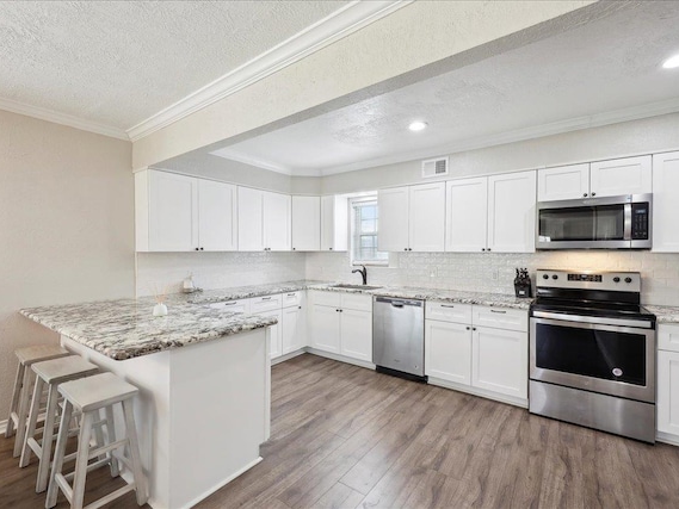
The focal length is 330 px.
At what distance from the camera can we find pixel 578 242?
9.41 feet

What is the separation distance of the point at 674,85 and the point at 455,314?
244 cm

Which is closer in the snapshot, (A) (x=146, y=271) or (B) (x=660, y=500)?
(B) (x=660, y=500)

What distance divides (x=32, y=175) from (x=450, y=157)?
3.97 meters

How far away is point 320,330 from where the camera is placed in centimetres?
441

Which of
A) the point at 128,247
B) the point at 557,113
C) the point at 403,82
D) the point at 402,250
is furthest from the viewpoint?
the point at 402,250

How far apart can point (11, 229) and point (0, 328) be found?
0.79 m

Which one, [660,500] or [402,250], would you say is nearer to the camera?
[660,500]

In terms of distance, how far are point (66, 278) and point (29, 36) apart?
1945 mm

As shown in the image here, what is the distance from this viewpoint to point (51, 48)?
1.94 metres

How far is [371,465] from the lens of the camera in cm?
219

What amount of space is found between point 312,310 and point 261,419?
7.55 feet

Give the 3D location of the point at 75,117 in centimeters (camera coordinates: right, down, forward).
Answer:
(-234, -122, 296)

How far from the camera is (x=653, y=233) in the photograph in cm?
261

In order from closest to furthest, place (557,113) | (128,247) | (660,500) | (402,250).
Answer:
1. (660,500)
2. (557,113)
3. (128,247)
4. (402,250)

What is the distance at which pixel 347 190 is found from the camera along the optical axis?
4615mm

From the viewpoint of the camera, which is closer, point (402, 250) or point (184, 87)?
point (184, 87)

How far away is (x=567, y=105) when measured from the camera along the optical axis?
2.62 metres

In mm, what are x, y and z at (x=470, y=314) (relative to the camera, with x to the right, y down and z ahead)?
(1315, 595, 3207)

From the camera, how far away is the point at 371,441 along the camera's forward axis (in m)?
2.47

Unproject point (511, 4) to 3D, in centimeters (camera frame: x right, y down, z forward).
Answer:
(64, -93, 119)

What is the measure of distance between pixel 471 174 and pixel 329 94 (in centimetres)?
236

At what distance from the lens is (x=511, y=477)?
2.04 metres
